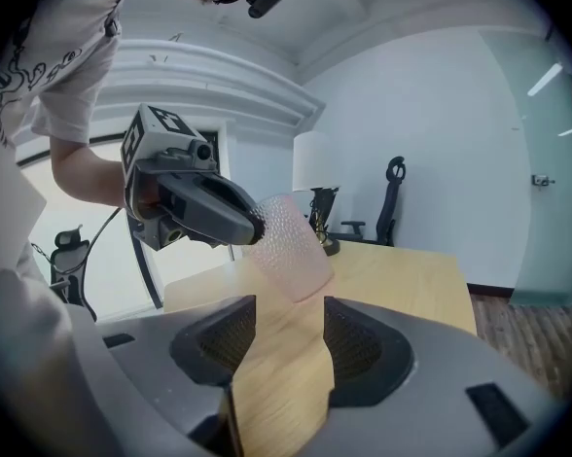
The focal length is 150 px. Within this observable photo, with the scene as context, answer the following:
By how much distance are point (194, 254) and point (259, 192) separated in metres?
0.996

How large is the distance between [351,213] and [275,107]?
1.474 metres

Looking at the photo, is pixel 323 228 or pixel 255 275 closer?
pixel 255 275

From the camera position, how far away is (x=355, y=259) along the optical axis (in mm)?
395

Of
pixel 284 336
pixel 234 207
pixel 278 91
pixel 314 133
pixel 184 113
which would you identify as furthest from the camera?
pixel 278 91

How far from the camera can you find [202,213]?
0.331 ft

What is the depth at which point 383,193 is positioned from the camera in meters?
1.205

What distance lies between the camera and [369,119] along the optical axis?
3.643ft

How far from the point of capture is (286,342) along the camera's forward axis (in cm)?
17.6

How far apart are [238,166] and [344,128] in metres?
1.184

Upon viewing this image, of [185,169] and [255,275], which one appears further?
[255,275]

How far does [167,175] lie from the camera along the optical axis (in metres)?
0.105

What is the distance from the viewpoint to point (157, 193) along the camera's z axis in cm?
10.6

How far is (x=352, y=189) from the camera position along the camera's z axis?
4.691 feet

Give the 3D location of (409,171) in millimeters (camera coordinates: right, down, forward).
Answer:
(1051, -482, 993)

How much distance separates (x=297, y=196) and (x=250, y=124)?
1.046 m

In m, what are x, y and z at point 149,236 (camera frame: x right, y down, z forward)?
(-0.154, 0.010, 0.131)

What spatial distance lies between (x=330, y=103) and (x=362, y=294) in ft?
6.382

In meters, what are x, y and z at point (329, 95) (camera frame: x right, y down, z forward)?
(0.506, -1.547, 1.326)

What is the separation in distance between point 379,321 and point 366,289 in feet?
0.785

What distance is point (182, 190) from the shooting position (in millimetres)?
100

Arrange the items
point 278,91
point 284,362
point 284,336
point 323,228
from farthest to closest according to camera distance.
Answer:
point 278,91 > point 323,228 > point 284,336 > point 284,362

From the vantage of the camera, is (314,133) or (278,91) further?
(278,91)
